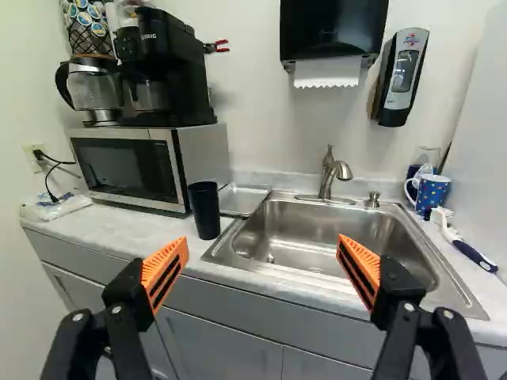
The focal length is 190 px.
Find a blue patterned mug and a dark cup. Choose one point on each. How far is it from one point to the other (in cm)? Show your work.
Blue patterned mug: pixel (433, 186), depth: about 64.2 cm
Dark cup: pixel (203, 193), depth: about 52.1 cm
Difference across the image: about 75.7 cm
Depth difference = 64.2 - 52.1 = 12.1 cm
Total distance = sqrt(difference across the image^2 + depth difference^2) = sqrt(75.7^2 + 12.1^2) = 76.7 cm
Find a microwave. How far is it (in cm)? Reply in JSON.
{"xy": [138, 166], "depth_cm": 66.4}
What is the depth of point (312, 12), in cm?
51.9
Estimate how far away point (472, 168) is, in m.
0.535
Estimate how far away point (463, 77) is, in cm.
62.2
